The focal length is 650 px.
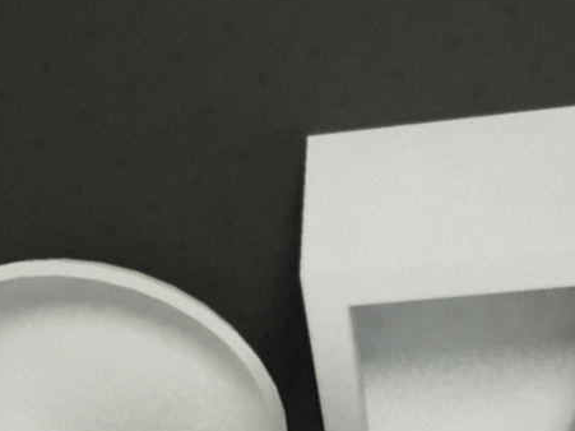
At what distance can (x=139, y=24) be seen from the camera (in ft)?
0.391

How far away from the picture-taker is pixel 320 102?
0.408ft

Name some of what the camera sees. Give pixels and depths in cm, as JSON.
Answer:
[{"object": "tray", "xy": [495, 360], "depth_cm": 14.9}, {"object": "bowl", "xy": [80, 397], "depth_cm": 15.9}]

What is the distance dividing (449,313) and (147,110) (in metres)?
0.078

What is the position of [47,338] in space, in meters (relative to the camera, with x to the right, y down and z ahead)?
(-0.055, 0.028, 0.151)

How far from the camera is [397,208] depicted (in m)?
0.097

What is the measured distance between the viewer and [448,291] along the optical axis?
0.085m

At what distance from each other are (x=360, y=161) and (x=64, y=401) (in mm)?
99

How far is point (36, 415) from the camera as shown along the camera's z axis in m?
0.162

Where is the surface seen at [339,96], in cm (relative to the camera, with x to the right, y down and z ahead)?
(1.0, -2.3, 12.4)

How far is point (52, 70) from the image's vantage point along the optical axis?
124 millimetres

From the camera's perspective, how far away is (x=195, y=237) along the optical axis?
0.140 metres

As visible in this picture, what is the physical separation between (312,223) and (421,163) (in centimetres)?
2.5

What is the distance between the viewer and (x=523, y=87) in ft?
0.397
